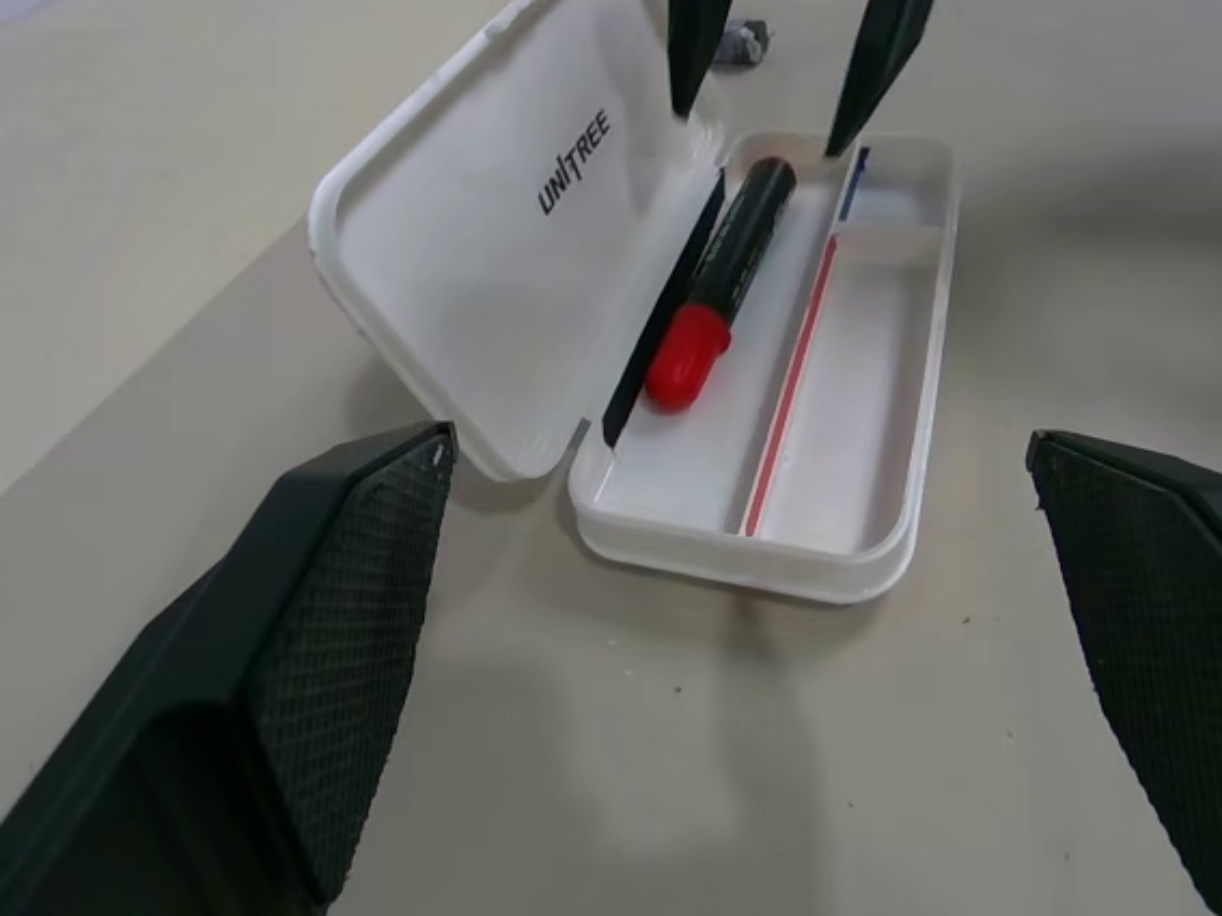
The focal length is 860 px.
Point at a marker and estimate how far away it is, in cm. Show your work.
Location: (697, 339)
Edges: (698, 272), (744, 295)
Apparent size = √((744 - 698)² + (295 - 272)²) = 51 px
Physical size ≈ 1.6 cm
Depth = focal length · physical size / apparent size = 860 · 1.6 / 51 = 27.0 cm
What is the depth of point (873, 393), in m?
0.238
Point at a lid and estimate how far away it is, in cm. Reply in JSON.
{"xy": [501, 231], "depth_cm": 21.0}
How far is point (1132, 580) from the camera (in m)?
0.081
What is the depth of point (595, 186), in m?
0.252
